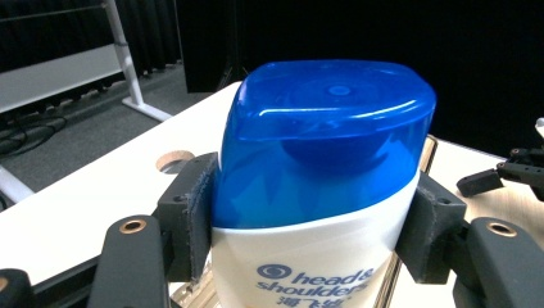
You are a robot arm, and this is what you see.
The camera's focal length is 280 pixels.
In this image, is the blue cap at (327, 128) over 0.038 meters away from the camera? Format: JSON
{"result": true}
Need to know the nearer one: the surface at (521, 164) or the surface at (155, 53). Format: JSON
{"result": "surface at (521, 164)"}
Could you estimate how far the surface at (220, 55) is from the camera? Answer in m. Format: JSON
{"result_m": 1.436}
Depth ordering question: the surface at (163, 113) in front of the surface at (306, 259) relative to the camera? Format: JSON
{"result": false}
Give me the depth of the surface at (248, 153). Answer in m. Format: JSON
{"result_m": 0.063}
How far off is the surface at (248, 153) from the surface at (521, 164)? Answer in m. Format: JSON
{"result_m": 0.340}
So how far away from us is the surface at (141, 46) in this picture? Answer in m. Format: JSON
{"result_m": 1.909}
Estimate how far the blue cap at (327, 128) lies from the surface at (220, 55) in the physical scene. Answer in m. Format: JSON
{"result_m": 1.493}
